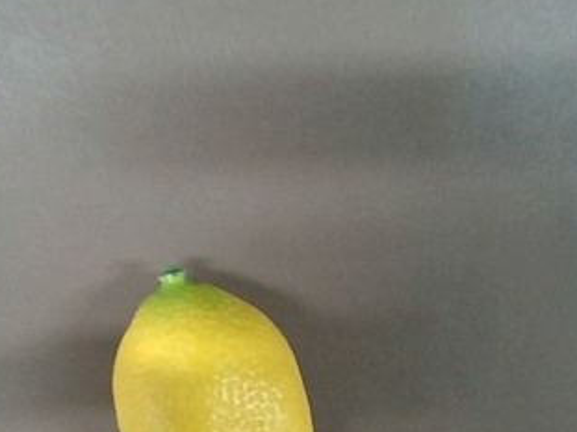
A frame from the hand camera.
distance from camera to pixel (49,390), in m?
roughly 0.254 m
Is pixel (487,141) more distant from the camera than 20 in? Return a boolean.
false
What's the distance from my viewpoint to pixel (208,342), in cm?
roughly 21.4 cm
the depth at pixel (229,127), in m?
roughly 0.248 m
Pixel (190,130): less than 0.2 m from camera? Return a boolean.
false
